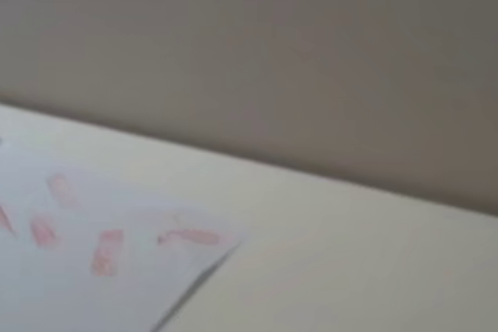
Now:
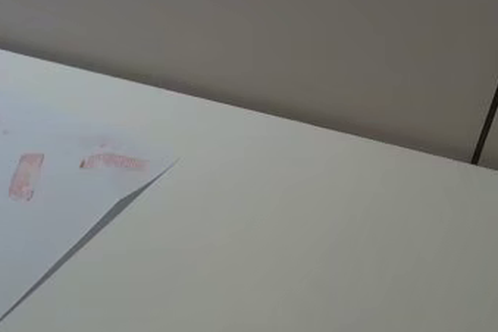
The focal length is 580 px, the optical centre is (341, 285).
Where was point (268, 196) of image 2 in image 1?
[344, 267]
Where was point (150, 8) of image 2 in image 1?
[220, 85]
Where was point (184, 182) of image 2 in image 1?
[260, 255]
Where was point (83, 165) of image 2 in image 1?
[160, 241]
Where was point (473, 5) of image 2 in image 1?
out of view
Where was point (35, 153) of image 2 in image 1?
[115, 230]
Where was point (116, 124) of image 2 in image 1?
[190, 198]
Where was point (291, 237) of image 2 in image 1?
[371, 309]
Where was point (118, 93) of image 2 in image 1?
[189, 167]
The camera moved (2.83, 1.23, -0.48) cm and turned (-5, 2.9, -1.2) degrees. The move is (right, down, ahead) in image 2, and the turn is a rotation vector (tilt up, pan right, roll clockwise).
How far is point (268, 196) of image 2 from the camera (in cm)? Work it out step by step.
Same point in image 1: (344, 267)
Lens distortion: small
Without the rotation = (344, 267) rotated by (5, -2.9, 1.2) degrees = (315, 216)
Parallax in x = 315 - 268 = 47 px
Pixels from centre = 315 - 341 = -26 px
Depth = (focal length * move right - pixels from centre * move ahead) / parallax = (580 * 2.83 - (-26) * (-0.48)) / 47 = (1641.4 - 12.48) / 47 = 1628.92 / 47 = 34.7 cm
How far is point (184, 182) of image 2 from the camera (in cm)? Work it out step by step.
Same point in image 1: (260, 255)
Lens distortion: small
Without the rotation = (260, 255) rotated by (5, -2.9, 1.2) degrees = (230, 201)
Parallax in x = 230 - 184 = 46 px
Pixels from centre = 230 - 341 = -111 px
Depth = (focal length * move right - pixels from centre * move ahead) / parallax = (580 * 2.83 - (-111) * (-0.48)) / 46 = (1641.4 - 53.28) / 46 = 1588.12 / 46 = 34.5 cm
